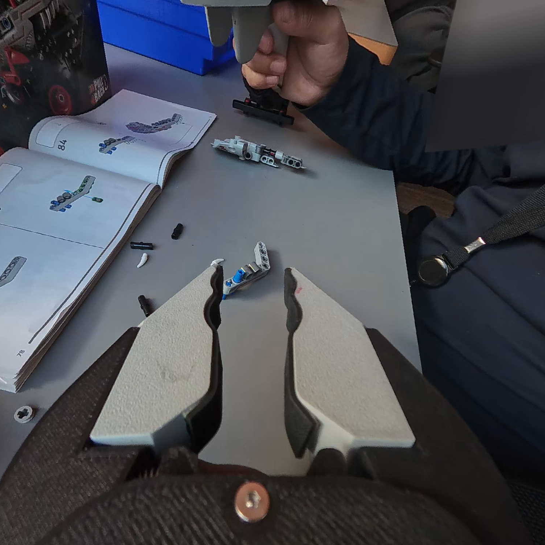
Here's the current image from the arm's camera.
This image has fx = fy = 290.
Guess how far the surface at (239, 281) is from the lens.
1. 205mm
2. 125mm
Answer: 1
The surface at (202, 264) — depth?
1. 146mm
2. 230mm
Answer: 2
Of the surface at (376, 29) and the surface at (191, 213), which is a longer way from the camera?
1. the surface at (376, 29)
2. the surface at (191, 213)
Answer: 1
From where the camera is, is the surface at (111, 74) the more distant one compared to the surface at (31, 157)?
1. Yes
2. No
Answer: 1
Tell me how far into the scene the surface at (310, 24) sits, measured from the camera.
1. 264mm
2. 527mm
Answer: 1
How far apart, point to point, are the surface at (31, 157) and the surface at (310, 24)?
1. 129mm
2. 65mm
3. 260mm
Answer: 3
